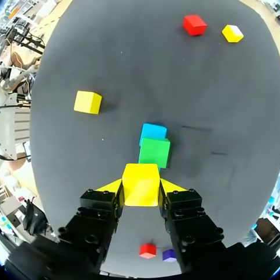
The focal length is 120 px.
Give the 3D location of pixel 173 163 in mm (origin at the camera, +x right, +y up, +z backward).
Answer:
(53, -38, -188)

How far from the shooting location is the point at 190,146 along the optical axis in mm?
181

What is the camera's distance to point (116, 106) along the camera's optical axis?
185mm

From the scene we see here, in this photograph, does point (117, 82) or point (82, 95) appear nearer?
point (82, 95)

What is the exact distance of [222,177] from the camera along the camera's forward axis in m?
0.18

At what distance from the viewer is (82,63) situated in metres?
0.18

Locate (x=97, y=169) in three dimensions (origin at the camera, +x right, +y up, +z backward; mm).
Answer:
(-76, -53, -206)

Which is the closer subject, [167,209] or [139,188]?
[167,209]

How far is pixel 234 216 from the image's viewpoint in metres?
0.19

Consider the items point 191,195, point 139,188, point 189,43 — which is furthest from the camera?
point 189,43

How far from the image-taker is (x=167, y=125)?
181mm

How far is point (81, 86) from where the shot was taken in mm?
187

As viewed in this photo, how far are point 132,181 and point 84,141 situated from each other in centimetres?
14.3

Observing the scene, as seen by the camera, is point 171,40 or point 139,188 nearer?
point 139,188

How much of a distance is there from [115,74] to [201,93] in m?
0.14

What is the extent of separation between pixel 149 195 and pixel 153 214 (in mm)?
149

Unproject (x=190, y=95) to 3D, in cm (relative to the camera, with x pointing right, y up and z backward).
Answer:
(7.8, 6.7, -16.9)

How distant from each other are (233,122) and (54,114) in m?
0.34

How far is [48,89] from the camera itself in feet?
0.64

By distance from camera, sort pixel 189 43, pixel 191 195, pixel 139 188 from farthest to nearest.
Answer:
pixel 189 43 > pixel 139 188 > pixel 191 195

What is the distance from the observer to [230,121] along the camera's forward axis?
6.52 inches

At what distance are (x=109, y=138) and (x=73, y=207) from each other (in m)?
0.20

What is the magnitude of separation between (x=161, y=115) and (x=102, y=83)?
4.37 inches
